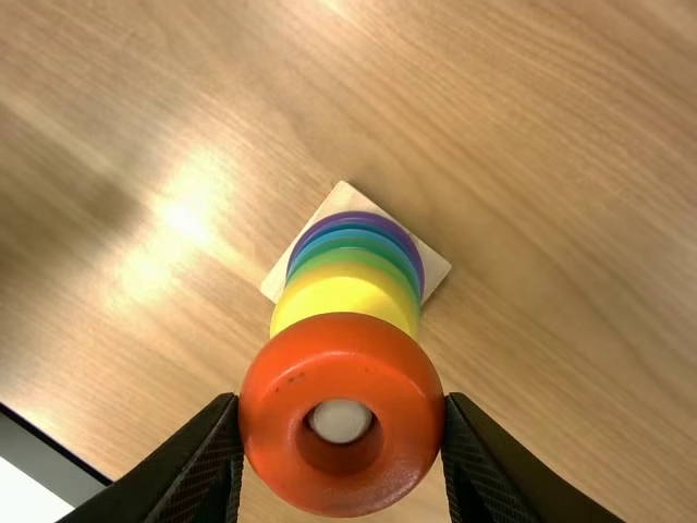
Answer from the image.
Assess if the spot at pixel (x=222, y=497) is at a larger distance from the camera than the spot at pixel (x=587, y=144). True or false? False
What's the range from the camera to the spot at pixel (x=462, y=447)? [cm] 7.8
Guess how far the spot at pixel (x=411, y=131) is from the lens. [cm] 26.0
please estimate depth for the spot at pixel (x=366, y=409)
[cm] 9.4
